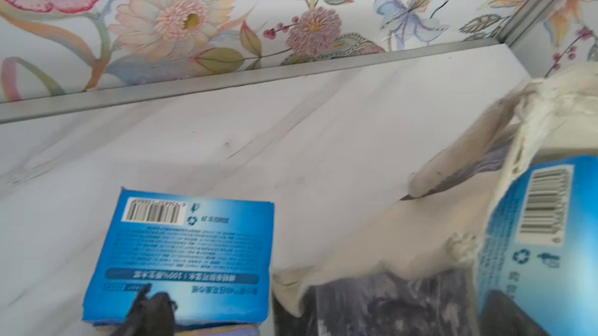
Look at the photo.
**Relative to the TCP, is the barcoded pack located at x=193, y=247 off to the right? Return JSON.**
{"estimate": false}

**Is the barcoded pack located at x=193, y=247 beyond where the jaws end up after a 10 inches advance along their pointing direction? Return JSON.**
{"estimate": false}

